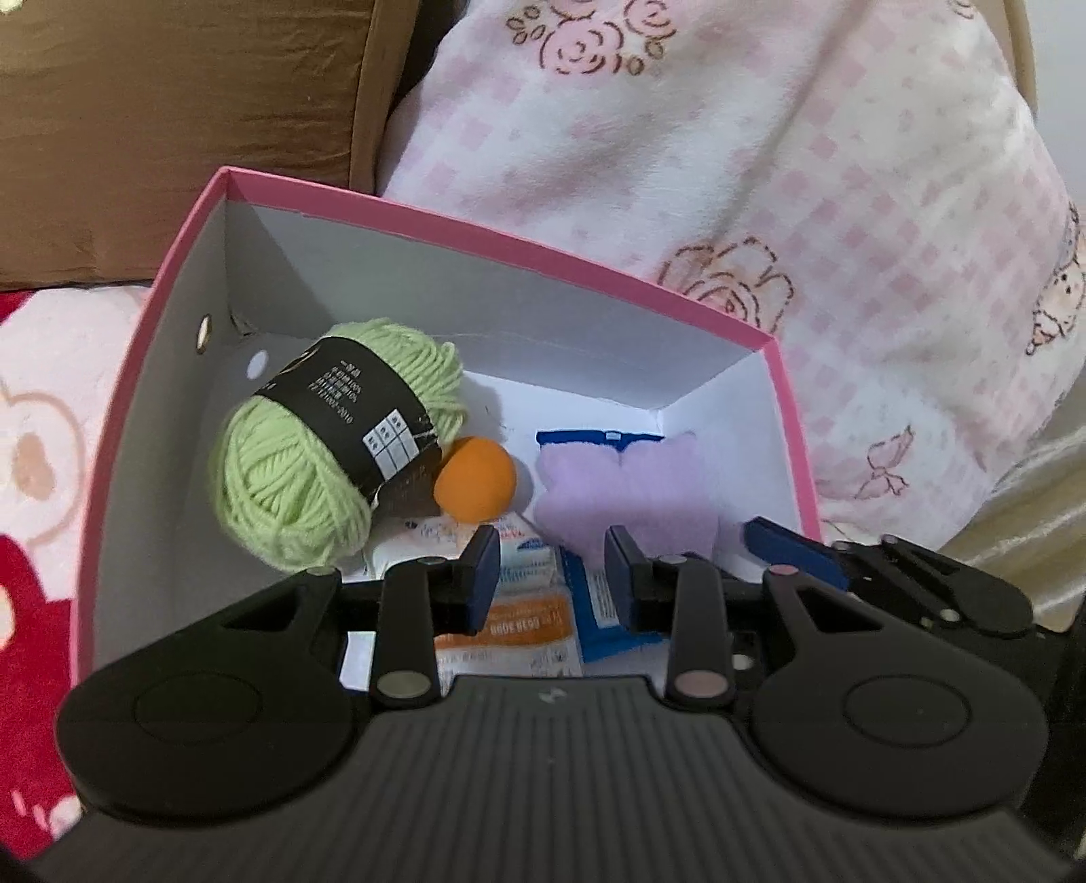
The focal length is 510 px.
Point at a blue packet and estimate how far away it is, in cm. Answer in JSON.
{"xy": [601, 636], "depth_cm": 23.7}
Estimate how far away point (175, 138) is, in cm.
14.9
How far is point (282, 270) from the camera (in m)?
0.194
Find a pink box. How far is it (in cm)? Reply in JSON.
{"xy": [563, 341], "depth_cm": 26.1}
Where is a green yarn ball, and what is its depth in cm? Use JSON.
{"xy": [284, 498], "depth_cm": 15.1}
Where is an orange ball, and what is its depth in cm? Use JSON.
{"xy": [476, 479], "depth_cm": 22.1}
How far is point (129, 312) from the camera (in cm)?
19.5
